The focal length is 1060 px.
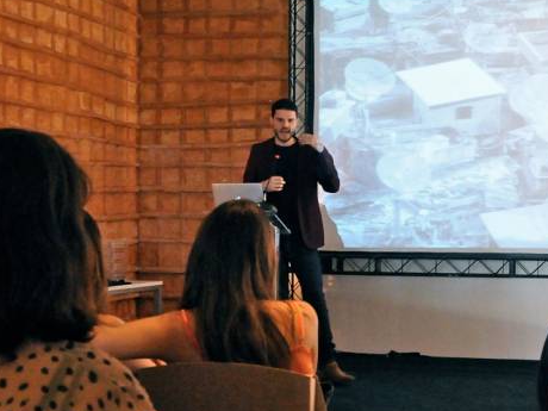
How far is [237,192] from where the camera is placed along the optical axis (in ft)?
18.8

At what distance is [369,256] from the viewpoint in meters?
7.29

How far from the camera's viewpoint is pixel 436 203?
23.4ft

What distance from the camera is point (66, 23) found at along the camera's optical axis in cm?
688

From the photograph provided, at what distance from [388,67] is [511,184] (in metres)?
1.16

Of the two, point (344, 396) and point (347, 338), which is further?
point (347, 338)

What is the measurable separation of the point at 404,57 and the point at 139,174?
2.12 metres

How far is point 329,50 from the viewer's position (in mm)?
7426

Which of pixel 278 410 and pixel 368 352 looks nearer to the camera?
pixel 278 410

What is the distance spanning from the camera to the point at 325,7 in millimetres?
7459

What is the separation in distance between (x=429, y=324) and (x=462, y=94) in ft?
5.21

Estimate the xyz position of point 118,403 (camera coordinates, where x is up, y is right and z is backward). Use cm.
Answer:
(-25, -19, -132)

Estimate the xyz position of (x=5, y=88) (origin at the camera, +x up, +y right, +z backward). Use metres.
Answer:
(0.68, -1.56, -6.24)

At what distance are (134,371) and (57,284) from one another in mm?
772

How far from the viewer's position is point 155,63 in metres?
7.84

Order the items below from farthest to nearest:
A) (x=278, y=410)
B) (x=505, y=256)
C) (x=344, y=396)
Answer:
(x=505, y=256), (x=344, y=396), (x=278, y=410)

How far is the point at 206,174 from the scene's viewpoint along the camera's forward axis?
767 centimetres

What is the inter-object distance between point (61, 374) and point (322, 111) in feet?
20.4

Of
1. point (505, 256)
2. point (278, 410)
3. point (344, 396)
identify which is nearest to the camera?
point (278, 410)

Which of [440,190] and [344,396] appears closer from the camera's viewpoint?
[344,396]

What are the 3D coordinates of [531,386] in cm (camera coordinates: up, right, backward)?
(-105, 149, -610)

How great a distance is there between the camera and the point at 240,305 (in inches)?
91.1

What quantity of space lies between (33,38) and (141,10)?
1511 mm
